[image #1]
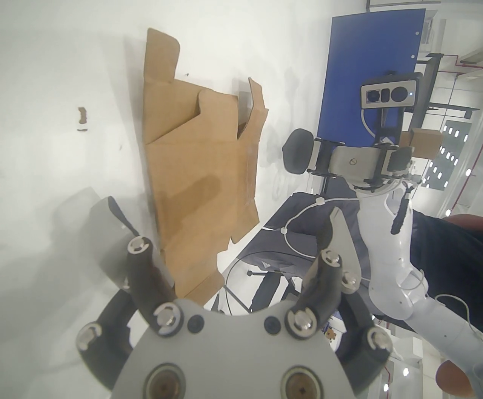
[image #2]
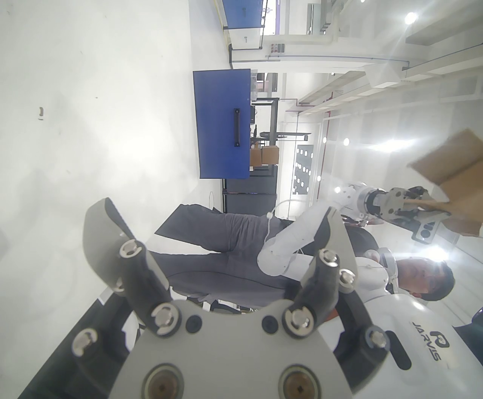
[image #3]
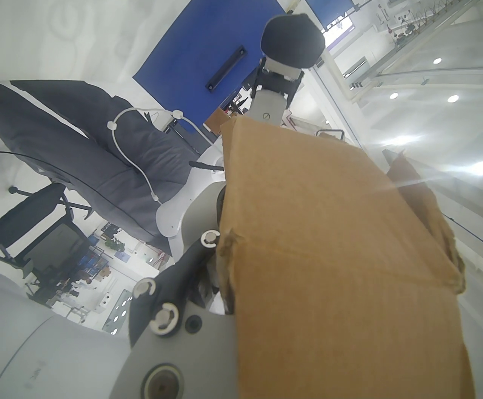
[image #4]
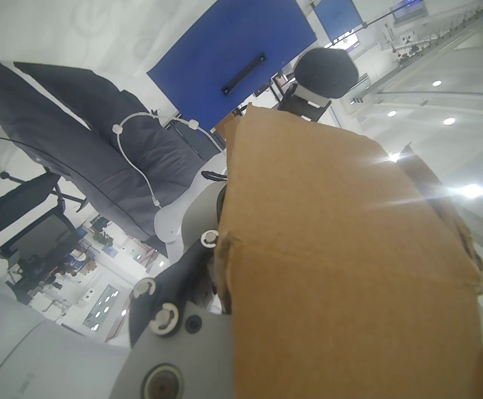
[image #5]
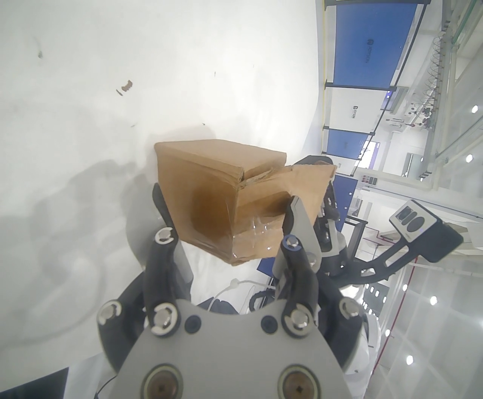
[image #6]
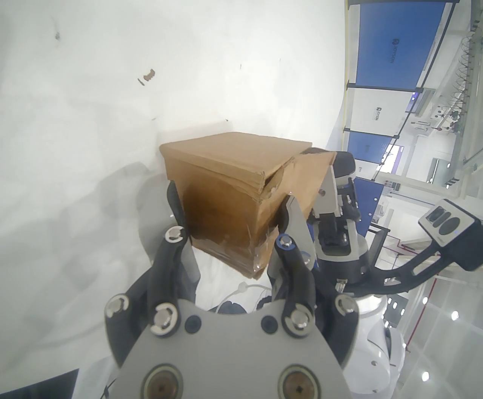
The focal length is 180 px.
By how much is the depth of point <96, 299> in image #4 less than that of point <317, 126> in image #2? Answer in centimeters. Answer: 199.9 centimeters.
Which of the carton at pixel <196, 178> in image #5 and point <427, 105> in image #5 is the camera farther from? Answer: Point <427, 105> in image #5.
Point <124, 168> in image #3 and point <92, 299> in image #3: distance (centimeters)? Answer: 605.0 centimeters.
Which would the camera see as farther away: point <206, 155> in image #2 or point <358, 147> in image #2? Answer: Point <358, 147> in image #2.
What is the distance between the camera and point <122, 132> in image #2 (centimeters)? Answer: 25.8 centimeters.
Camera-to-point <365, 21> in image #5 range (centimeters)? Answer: 207.2 centimeters.
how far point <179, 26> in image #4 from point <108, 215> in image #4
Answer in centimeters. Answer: 57.0 centimeters.
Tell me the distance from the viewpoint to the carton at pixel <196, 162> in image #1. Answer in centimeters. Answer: 13.8 centimeters.
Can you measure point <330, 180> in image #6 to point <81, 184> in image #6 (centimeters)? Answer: 16.4 centimeters.
